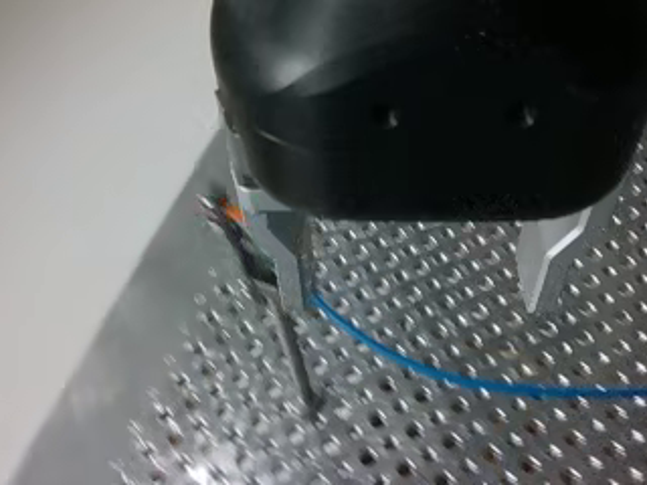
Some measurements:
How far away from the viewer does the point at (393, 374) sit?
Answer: Approximately 33.7 centimetres.
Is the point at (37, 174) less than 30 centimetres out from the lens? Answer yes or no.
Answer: No
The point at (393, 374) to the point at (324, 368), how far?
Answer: They're about 3.9 centimetres apart.
